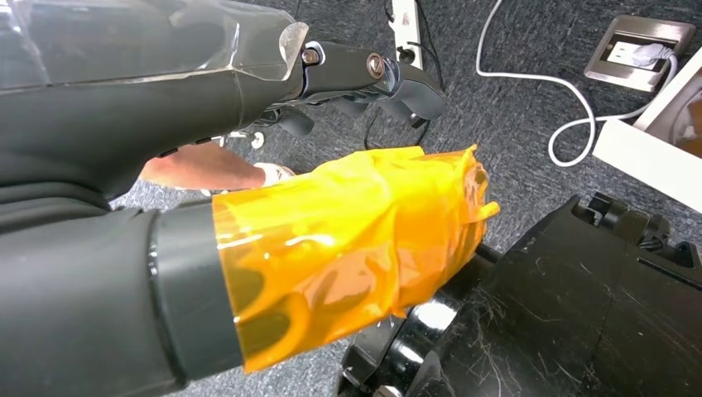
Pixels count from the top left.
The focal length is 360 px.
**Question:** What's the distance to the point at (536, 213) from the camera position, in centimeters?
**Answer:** 63.6

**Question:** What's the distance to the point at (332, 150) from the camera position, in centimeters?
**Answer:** 90.0

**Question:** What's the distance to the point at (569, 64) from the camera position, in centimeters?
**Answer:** 64.8

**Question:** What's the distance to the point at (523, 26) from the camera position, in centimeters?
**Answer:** 70.3

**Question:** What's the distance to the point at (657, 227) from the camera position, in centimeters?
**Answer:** 24.2

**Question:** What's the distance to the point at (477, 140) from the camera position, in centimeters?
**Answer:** 71.5

